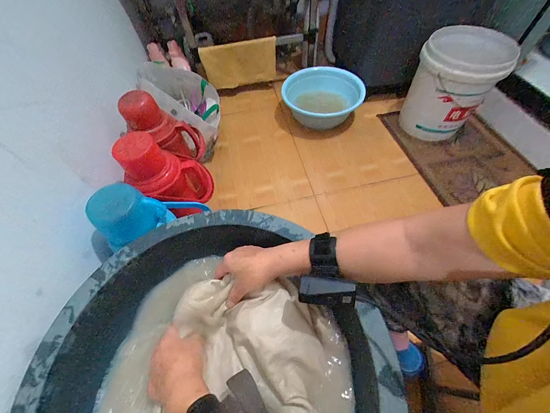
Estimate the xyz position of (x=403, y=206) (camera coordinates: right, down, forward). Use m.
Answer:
(0.493, -0.001, 0.920)

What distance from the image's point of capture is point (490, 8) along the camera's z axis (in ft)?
2.714

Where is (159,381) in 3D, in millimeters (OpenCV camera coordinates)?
(-156, 236, 325)

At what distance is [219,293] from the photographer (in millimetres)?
398

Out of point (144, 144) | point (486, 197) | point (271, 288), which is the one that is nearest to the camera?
point (486, 197)

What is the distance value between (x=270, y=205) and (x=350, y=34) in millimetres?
910

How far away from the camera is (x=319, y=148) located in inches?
42.12

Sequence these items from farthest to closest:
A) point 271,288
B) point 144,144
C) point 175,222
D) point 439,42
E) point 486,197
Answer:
point 439,42 → point 144,144 → point 175,222 → point 271,288 → point 486,197

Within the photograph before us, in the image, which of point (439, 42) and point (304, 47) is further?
point (304, 47)

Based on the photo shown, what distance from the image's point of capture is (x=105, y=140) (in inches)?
39.90

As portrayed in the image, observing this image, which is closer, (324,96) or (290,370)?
(290,370)

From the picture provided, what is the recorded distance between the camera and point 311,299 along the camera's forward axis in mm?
299

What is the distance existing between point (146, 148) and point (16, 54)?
676 mm

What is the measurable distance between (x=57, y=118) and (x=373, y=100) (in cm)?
136.9

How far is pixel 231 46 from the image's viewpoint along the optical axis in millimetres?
1094

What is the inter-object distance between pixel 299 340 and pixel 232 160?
32.71 inches

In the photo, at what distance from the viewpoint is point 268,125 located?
111.9 cm

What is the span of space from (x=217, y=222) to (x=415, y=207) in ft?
2.627

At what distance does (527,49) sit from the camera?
0.876 metres

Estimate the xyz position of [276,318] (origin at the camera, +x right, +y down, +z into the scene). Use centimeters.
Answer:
(0.3, 16.2, 34.8)

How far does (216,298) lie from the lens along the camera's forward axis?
1.302 feet

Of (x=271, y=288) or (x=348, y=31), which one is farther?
(x=348, y=31)

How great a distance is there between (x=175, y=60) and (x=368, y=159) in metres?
1.027
